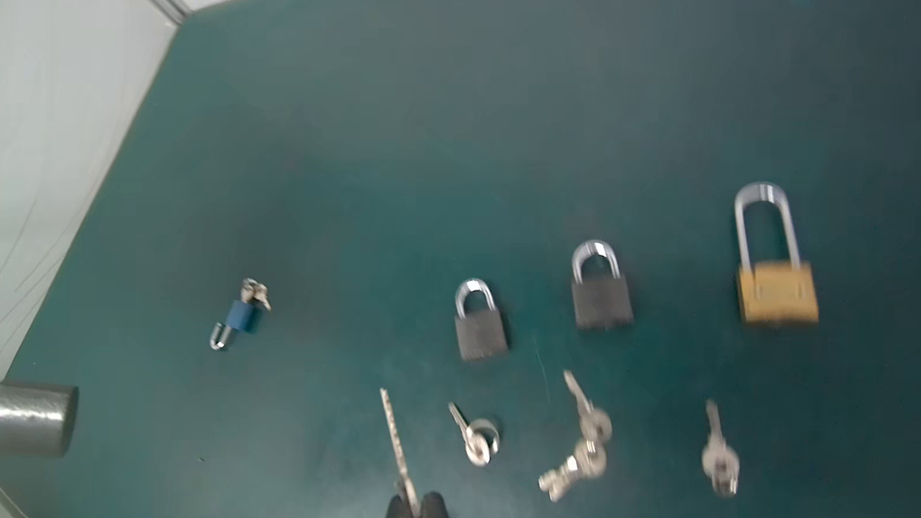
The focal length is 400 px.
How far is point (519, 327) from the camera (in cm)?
26.6
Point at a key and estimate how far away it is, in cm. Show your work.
Position in the image: (586, 463)
Edge pixels: (549, 495), (602, 446)
Size in the image = √((602 - 549)² + (495 - 446)²) = 72 px
True size ≈ 4.0 cm
Distance = focal length × true size / size in the image = 400 × 4.0 / 72 = 22.2 cm
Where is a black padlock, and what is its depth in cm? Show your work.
Position in the image: (481, 335)
Edge pixels: (469, 280), (485, 357)
Size in the image = √((485 - 469)² + (357 - 280)²) = 79 px
True size ≈ 5.5 cm
Distance = focal length × true size / size in the image = 400 × 5.5 / 79 = 27.8 cm
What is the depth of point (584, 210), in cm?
27.2
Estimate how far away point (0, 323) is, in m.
0.57
